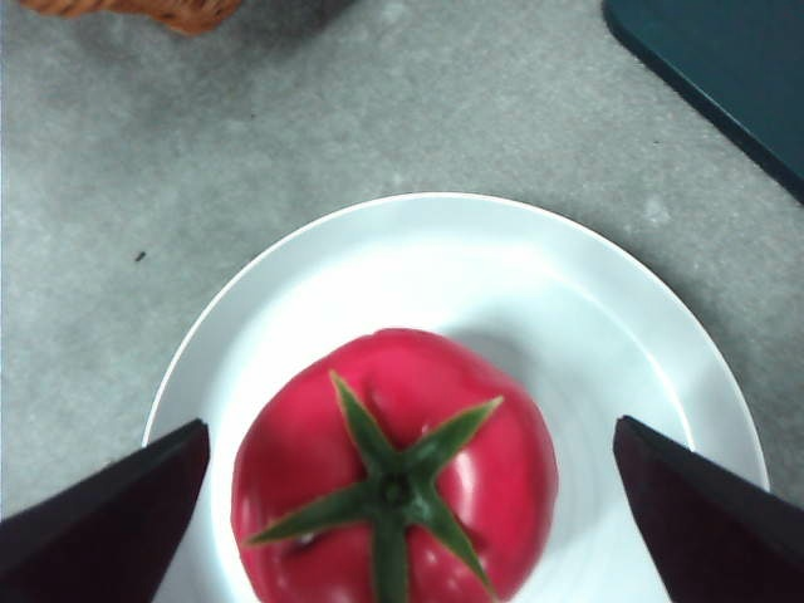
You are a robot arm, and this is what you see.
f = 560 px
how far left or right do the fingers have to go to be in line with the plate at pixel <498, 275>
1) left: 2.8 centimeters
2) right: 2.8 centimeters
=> 2)
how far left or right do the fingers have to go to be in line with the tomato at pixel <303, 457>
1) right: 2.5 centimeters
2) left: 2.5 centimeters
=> 2)
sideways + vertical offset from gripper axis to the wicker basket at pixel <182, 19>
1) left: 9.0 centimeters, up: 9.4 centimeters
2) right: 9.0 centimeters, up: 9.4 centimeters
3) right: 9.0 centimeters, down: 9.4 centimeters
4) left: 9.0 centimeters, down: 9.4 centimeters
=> 1)
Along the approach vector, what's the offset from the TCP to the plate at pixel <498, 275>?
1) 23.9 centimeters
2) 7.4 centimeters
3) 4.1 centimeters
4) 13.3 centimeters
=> 2)
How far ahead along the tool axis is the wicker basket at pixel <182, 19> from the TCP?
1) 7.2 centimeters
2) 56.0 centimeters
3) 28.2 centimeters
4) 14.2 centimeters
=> 4)
